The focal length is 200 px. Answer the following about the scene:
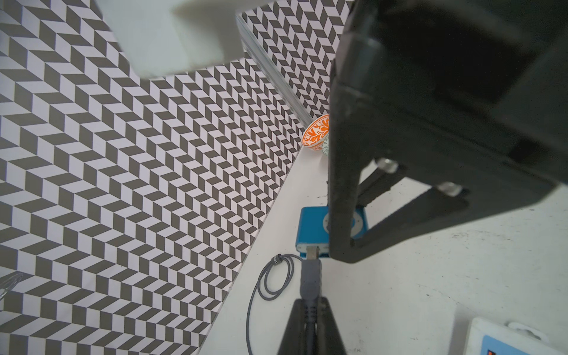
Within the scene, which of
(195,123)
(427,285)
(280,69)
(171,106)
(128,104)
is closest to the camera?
(427,285)

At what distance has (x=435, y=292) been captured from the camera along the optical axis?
0.810 ft

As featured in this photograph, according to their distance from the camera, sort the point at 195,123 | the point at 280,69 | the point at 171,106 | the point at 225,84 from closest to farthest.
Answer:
the point at 171,106 < the point at 195,123 < the point at 225,84 < the point at 280,69

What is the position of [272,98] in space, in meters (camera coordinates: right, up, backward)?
(-0.090, 0.275, -0.633)

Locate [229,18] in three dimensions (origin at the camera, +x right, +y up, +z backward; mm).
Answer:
(-24, 53, -66)

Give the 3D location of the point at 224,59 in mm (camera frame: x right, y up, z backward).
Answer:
(-25, 41, -66)

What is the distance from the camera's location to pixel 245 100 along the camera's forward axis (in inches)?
22.38

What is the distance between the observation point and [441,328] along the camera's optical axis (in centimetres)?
22.6

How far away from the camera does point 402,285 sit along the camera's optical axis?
10.73 inches

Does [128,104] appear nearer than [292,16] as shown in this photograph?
Yes

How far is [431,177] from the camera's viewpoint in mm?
60

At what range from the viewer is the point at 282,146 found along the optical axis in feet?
2.148

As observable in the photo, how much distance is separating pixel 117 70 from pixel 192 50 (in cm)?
48.7

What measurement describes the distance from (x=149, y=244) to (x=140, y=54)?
18.09 inches

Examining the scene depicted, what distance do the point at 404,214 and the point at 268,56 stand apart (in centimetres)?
65.8

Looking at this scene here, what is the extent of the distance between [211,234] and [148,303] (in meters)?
0.170

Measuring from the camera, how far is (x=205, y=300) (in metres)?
0.478

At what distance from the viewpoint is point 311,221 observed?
0.119 m

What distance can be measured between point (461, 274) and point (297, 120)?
60.3 cm

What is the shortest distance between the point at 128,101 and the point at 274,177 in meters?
0.371

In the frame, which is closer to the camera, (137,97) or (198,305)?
(137,97)

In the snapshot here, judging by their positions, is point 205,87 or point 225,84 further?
point 225,84

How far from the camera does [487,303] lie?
0.214m
